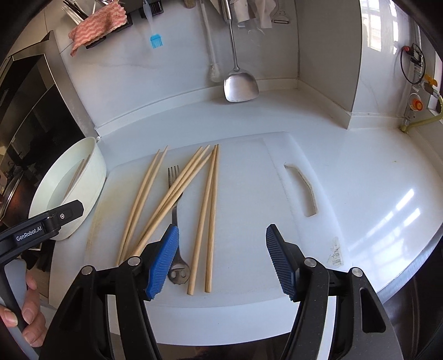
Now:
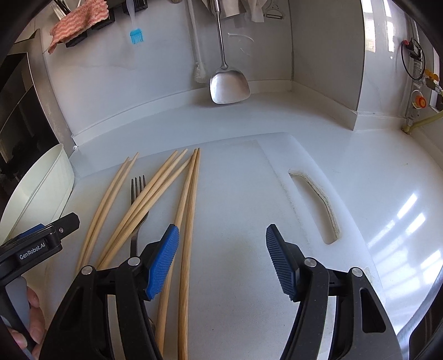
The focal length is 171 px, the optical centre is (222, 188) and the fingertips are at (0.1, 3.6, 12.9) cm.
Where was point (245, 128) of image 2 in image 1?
[254, 126]
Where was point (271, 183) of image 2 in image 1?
[271, 173]
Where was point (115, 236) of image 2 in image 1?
[153, 217]
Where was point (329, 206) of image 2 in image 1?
[312, 191]
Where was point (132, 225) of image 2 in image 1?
[167, 207]
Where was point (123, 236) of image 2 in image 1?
[159, 218]
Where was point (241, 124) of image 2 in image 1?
[251, 123]
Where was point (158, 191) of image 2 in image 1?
[188, 178]
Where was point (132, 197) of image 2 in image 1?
[169, 183]
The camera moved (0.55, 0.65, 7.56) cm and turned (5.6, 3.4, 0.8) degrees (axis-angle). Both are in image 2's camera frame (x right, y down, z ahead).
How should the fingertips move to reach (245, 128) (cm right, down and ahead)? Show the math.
Match in image 1: (254, 126)
Lens distortion: small
With the camera's turn undone = (254, 126) rotated by (-5.6, -3.4, -0.8) degrees = (242, 144)
Shift in y = 144 − 128 = 16 px
Pixels from centre = 144 − 188 = -44 px
Depth = (focal length × move down − pixels from centre × move ahead) ÷ shift = (171 × 0.65 − (-44) × 7.56) ÷ 16 = (111.15 − (-332.64)) ÷ 16 = 443.79 ÷ 16 = 27.7 cm
Right of the camera ≈ 3.9 cm
Down from the camera ≈ -10.4 cm
From the fingertips = (right, down, depth) − fingertips = (3.9, -10.4, 27.7) − (0.1, 3.6, 12.9) = (3.8, -14.0, 14.8) cm
Between the fingers? no
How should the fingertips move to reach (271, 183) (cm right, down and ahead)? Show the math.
Match in image 1: (271, 173)
Lens distortion: small
With the camera's turn undone = (271, 173) rotated by (-5.6, -3.4, -0.8) degrees = (260, 189)
Shift in x = 260 − 271 = -11 px
Pixels from centre = 260 − 222 = 38 px
Depth = (focal length × move right − pixels from centre × move ahead) ÷ shift = (171 × 0.55 − 38 × 7.56) ÷ (-11) = (94.05 − 287.28) ÷ (-11) = -193.23 ÷ (-11) = 17.6 cm
Right of the camera ≈ 5.2 cm
Down from the camera ≈ -0.6 cm
From the fingertips = (right, down, depth) − fingertips = (5.2, -0.6, 17.6) − (0.1, 3.6, 12.9) = (5.1, -4.2, 4.7) cm
Between the fingers? no
